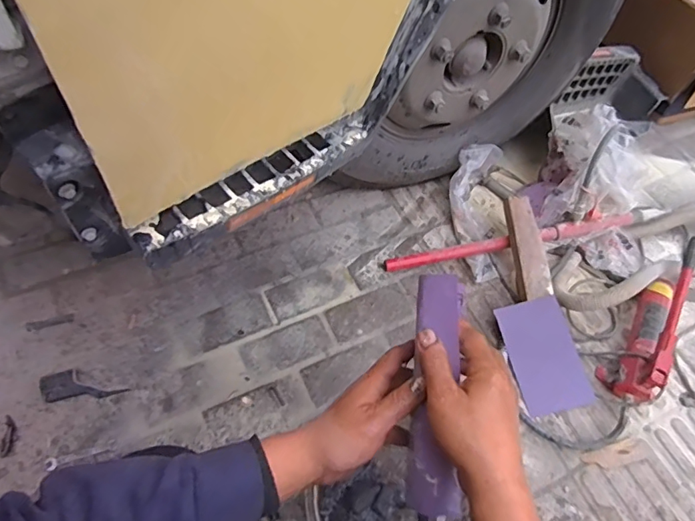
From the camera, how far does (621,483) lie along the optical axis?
3.011ft

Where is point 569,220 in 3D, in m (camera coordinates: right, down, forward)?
(0.521, -0.095, 1.146)

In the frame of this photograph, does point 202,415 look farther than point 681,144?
No

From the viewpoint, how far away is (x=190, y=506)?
0.405 metres

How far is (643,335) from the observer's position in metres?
1.012

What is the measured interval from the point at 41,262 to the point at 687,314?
58.22 inches

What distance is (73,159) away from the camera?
1.574ft

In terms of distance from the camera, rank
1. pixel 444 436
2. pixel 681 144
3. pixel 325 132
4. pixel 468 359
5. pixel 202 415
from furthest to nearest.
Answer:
pixel 681 144, pixel 202 415, pixel 325 132, pixel 468 359, pixel 444 436

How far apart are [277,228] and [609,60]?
1057 millimetres

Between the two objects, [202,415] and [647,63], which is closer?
[202,415]

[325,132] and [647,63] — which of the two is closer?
[325,132]

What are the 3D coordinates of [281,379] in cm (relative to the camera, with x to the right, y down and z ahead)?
(-13.3, 23.8, 97.8)

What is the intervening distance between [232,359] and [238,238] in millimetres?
311

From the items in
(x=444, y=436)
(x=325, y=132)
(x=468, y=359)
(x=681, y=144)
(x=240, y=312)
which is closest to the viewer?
(x=444, y=436)

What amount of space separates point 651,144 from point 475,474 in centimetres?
144.7

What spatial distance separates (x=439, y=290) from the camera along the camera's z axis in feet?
1.525

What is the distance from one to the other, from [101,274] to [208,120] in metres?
0.701

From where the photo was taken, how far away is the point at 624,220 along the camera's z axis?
115.5 centimetres

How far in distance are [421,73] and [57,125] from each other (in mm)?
658

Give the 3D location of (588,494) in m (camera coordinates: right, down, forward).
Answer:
(0.447, 0.435, 0.905)

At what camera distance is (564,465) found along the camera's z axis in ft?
3.039

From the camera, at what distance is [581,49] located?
3.577ft

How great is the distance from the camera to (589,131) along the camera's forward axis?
45.11 inches
